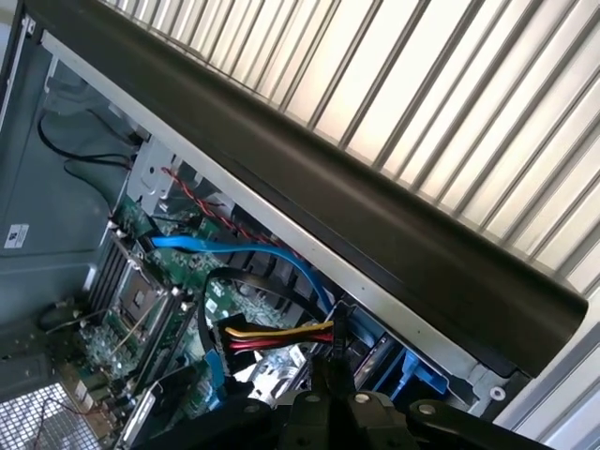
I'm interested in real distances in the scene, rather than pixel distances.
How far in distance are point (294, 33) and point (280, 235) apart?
27.3cm

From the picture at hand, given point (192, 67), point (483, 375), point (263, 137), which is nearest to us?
point (483, 375)

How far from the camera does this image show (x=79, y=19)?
0.256 meters

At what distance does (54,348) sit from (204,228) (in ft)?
1.018

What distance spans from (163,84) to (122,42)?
0.174 ft

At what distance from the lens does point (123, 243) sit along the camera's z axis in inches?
17.32

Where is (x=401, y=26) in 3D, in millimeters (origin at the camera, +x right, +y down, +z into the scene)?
(87, -173, 312)

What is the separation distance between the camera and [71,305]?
505mm

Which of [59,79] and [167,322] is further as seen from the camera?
[167,322]

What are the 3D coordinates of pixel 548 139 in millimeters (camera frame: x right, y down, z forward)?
(180, -65, 264)

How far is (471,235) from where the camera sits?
5.67 inches

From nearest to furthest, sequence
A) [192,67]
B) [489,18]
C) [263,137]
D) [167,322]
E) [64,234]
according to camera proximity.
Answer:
[263,137] → [192,67] → [489,18] → [167,322] → [64,234]

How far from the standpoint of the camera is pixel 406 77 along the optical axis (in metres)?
0.312

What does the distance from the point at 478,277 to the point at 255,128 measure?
0.121m

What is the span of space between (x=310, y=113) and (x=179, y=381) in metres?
0.297

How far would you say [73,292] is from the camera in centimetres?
50.7

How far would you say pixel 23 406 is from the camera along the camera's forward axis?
17.80 inches

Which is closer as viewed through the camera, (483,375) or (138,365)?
(483,375)

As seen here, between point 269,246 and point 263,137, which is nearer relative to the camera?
point 263,137

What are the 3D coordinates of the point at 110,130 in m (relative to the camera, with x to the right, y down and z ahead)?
(-0.175, -0.091, 0.338)

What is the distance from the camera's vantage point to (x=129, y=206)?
1.520ft

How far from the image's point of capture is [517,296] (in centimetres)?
13.1
